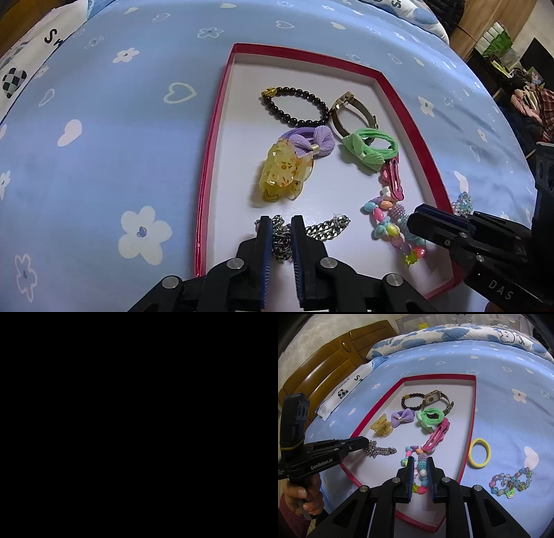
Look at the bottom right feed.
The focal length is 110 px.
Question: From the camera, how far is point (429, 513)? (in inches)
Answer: 3.8 inches

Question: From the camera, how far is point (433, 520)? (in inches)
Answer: 3.5 inches

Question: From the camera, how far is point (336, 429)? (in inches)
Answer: 11.9 inches

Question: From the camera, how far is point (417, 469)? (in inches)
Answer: 5.3 inches

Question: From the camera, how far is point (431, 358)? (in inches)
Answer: 15.2 inches

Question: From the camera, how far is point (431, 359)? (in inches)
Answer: 14.9 inches

